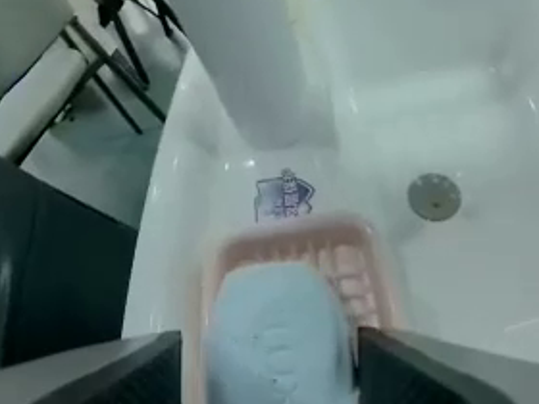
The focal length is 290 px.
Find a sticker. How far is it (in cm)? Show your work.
Position in the image: (283, 197)
Endpoints: (257, 195), (314, 191)
Apparent span = sqrt((314 - 257)^2 + (195 - 191)^2) = 57 px
Actual span: about 3.4 cm
Distance = focal length * actual span / apparent span = 290 * 3.4 / 57 = 17.3 cm
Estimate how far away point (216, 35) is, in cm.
12.4
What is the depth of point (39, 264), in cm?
23.5
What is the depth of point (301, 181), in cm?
16.9
